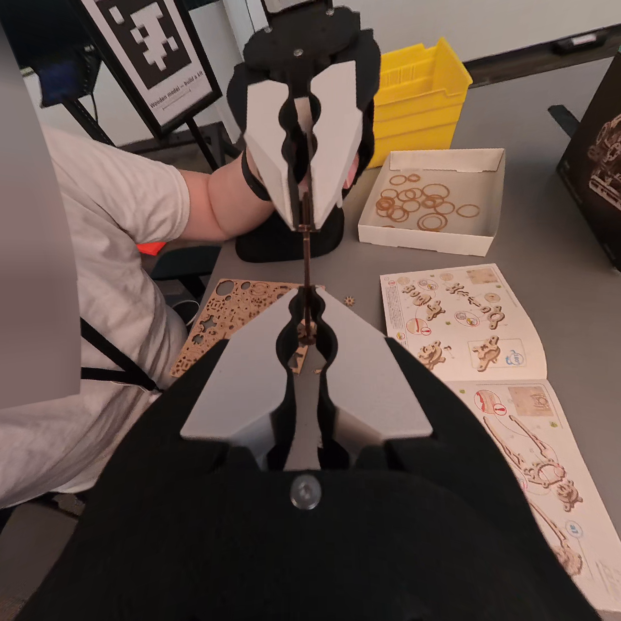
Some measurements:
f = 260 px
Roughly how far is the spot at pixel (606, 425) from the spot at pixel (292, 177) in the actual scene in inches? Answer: around 12.7 in
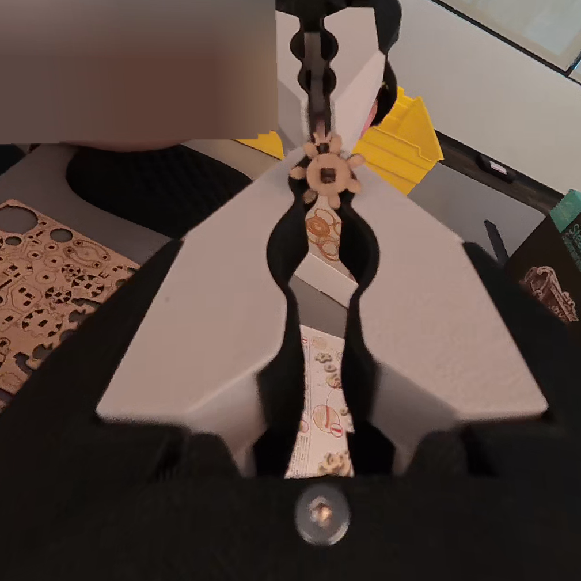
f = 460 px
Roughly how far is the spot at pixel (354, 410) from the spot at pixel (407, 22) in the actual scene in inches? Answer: around 118.5 in
